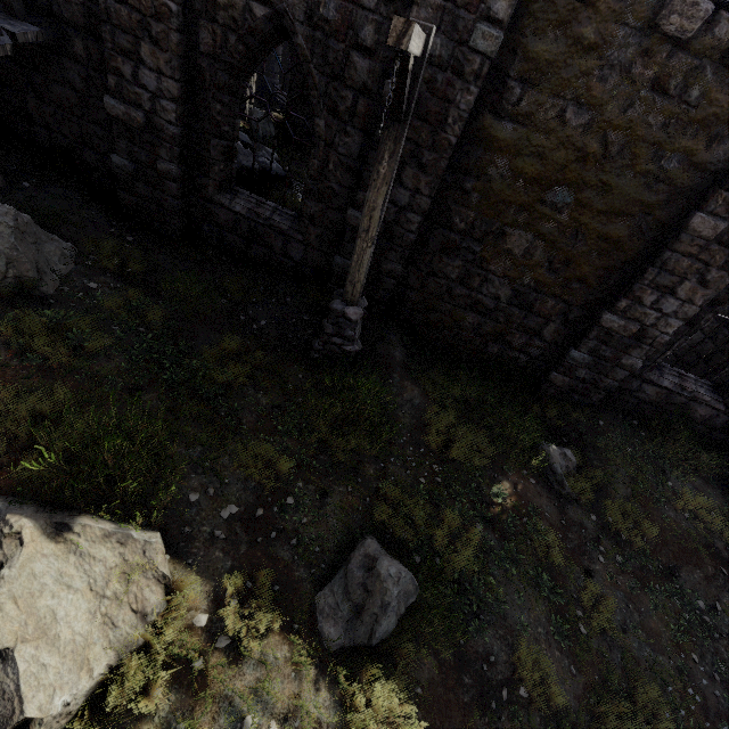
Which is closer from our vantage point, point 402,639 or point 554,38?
point 402,639

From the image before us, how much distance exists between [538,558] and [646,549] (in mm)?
2412

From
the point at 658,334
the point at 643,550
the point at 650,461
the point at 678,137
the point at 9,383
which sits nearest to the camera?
the point at 9,383

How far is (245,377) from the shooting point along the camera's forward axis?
6.05 meters

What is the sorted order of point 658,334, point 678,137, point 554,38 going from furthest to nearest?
point 658,334, point 678,137, point 554,38

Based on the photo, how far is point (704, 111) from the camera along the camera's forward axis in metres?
5.29

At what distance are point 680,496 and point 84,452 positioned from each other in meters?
9.67

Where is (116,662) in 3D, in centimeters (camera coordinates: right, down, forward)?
(-185, 222, 272)

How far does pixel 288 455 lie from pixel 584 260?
20.9 ft

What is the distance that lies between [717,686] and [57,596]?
839 centimetres

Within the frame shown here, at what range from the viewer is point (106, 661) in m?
2.76

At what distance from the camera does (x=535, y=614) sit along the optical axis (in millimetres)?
5047

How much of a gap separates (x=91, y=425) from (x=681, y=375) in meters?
10.9

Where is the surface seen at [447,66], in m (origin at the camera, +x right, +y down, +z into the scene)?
(1.21, -4.35, 5.32)

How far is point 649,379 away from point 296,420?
304 inches

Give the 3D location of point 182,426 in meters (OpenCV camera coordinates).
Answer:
(-2.23, 0.76, 4.47)

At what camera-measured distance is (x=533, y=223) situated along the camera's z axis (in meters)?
6.63

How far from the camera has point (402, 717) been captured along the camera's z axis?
3725mm

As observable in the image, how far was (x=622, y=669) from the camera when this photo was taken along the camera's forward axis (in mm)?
5066

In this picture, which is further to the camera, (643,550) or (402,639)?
(643,550)

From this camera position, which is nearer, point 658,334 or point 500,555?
point 500,555

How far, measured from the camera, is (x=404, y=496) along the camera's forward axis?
219 inches

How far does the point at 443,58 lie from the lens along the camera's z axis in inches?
208
